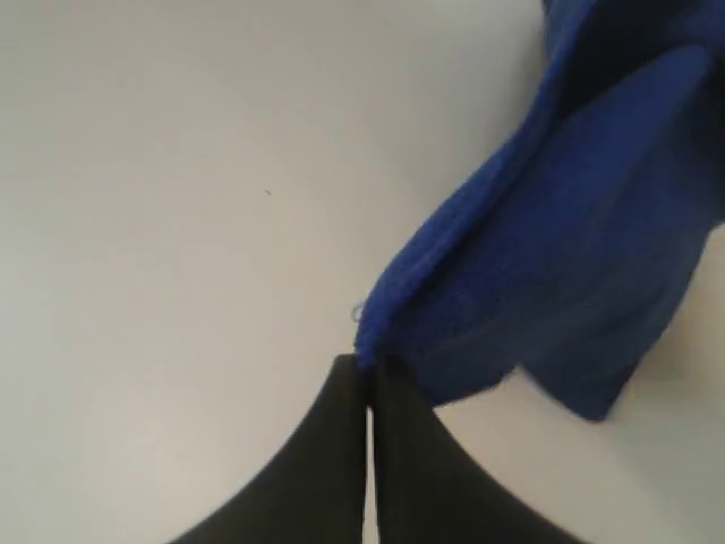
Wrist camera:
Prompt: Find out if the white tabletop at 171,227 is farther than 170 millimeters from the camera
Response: Yes.

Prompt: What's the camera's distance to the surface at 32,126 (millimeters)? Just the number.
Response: 382

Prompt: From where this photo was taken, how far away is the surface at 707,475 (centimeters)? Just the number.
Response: 32.9

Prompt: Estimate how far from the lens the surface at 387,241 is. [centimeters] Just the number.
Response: 36.5

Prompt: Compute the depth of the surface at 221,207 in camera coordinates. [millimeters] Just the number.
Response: 370

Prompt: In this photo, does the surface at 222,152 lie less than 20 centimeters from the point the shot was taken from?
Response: No.

